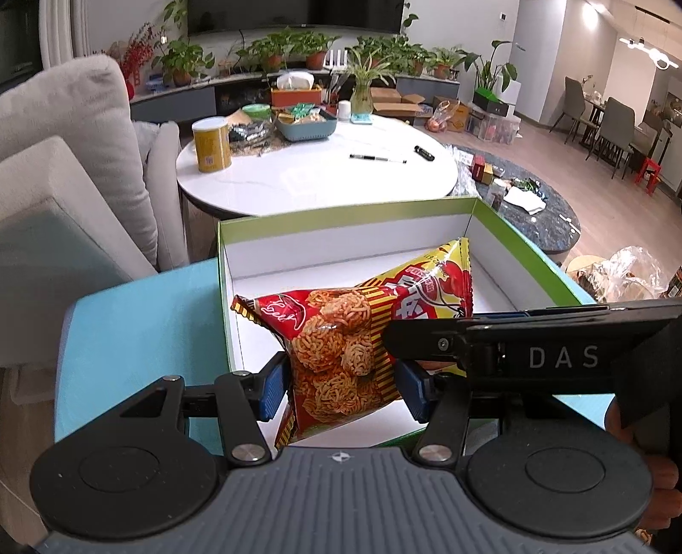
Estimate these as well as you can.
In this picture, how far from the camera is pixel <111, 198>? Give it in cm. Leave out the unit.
31.0
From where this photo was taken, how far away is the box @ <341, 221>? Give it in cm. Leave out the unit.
29.1
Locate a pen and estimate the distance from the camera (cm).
<377, 158>, 75.7cm
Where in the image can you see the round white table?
<316, 175>
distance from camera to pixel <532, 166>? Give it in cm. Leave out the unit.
217.2
